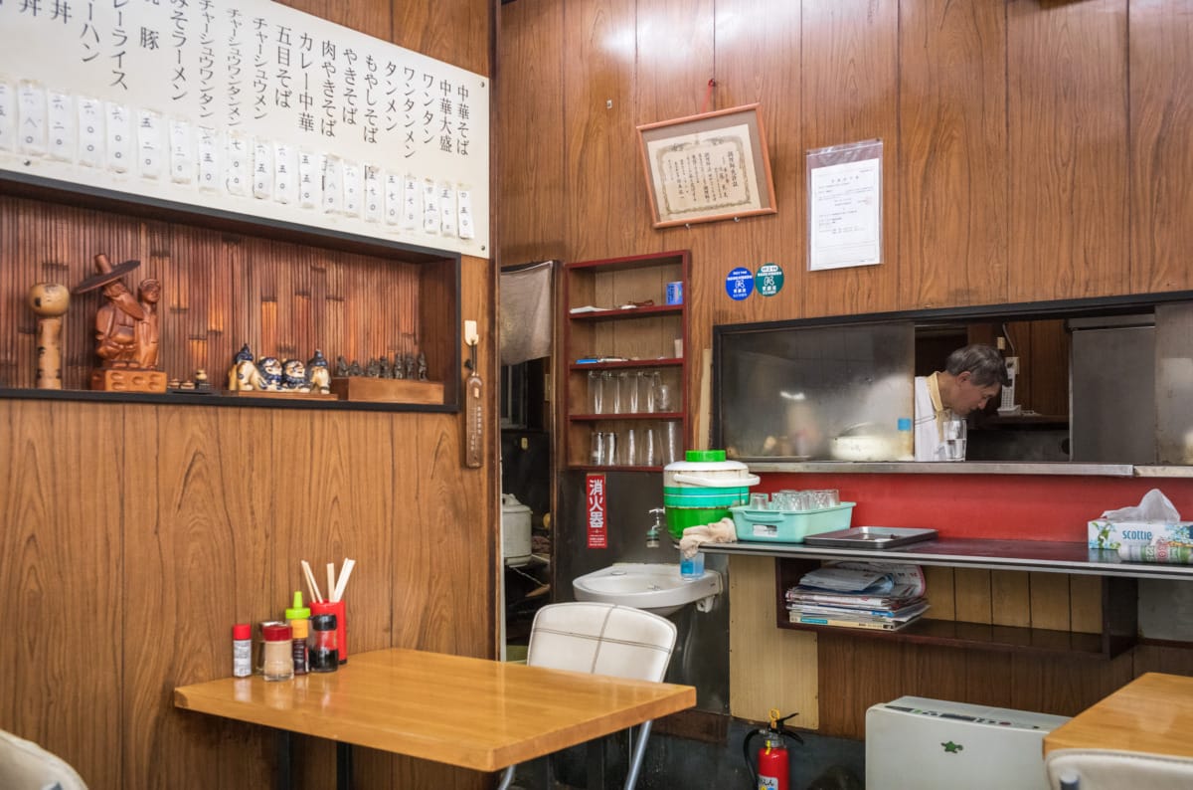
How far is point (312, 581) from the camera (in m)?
2.932
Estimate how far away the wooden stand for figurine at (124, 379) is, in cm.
258.8
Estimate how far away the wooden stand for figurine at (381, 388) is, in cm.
318.2
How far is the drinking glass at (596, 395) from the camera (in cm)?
493.4
